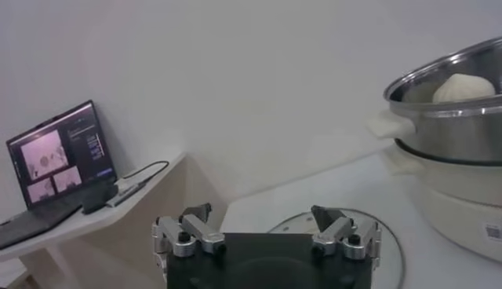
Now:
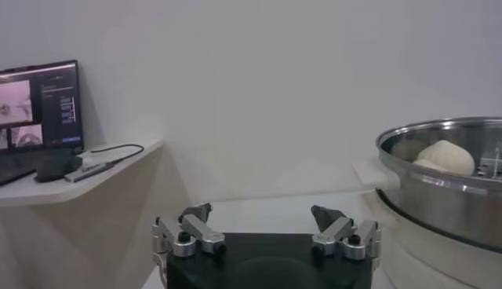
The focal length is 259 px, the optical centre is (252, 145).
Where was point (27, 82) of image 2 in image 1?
[55, 131]
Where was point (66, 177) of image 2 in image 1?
[107, 203]
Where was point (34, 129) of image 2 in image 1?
[71, 171]
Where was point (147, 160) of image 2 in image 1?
[174, 172]
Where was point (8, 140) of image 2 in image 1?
[53, 187]
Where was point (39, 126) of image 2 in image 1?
[75, 167]
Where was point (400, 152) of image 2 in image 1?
[412, 98]
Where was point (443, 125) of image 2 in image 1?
[450, 60]
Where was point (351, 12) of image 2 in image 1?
out of view
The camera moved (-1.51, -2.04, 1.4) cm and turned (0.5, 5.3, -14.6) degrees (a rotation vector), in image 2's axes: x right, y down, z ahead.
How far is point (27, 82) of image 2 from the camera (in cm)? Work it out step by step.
Same point in image 1: (55, 131)
Lens distortion: small
Without the rotation = (55, 131) rotated by (-0.5, -5.3, 14.6) degrees = (25, 76)
Disparity in y = 76 - 82 = -6 px, too small to triangulate
Estimated depth ~ 73.2 cm
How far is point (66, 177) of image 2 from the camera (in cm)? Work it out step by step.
Same point in image 1: (107, 203)
Lens distortion: small
Without the rotation = (107, 203) rotated by (-0.5, -5.3, 14.6) degrees = (63, 165)
Disparity in y = 165 - 177 = -12 px
Pixels from centre = 165 - 145 = 20 px
Depth = (focal length * move down - pixels from centre * move ahead) / disparity = (259 * (-2.04) - 20 * 1.4) / (-12) = (-528.36 - 28) / (-12) = -556.36 / (-12) = 46.4 cm
